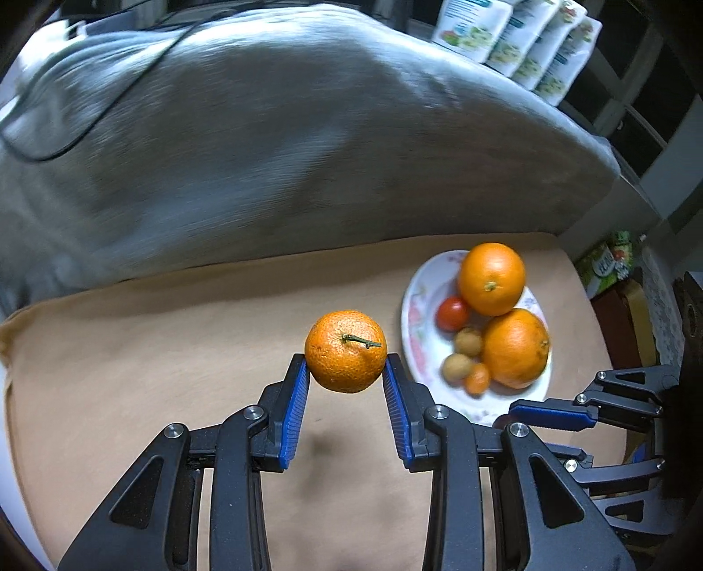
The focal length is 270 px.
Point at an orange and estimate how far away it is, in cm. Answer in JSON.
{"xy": [345, 363], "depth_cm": 10.1}
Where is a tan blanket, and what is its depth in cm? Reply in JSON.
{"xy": [357, 496], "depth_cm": 16.7}
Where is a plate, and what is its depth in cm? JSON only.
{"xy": [425, 345], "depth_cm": 21.4}
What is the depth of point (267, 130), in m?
0.127
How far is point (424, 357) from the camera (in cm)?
20.8
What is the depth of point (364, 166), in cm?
16.1
